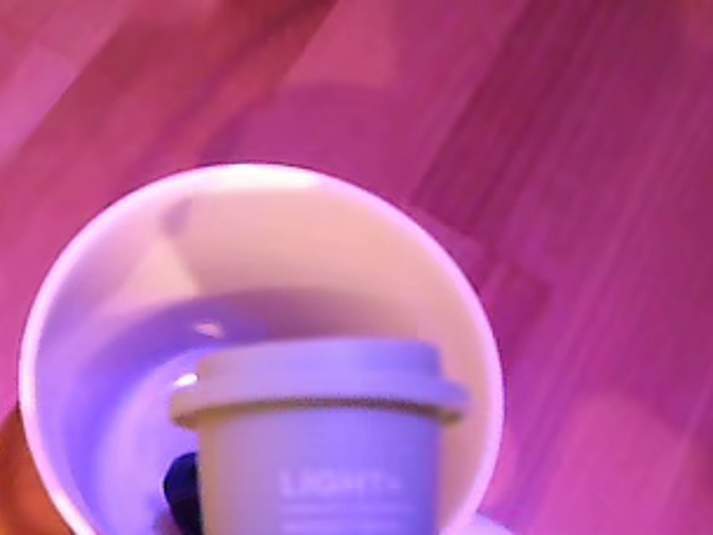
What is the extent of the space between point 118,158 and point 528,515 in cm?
14.0

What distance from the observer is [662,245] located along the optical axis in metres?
0.310

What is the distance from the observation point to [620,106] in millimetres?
328

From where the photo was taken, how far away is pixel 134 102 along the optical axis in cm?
28.9

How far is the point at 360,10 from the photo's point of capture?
32.0cm

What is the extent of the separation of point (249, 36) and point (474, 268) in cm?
9.2

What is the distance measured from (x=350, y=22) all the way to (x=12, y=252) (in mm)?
121

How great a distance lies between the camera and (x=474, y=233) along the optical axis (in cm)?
29.7

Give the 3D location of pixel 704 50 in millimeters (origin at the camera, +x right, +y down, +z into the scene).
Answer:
(106, -66, 346)

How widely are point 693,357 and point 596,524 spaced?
0.057 meters

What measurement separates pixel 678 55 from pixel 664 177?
4.5 cm

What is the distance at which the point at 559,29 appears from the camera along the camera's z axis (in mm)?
335

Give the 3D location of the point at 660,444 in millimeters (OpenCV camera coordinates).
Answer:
(78, 46, 283)

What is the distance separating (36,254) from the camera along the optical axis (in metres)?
0.264

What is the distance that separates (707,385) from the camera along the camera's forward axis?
11.58 inches

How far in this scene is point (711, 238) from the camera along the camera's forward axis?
0.316 m

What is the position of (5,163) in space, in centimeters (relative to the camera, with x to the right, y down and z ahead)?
(-9.0, -2.7, 27.1)

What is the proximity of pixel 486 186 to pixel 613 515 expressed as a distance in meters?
0.095
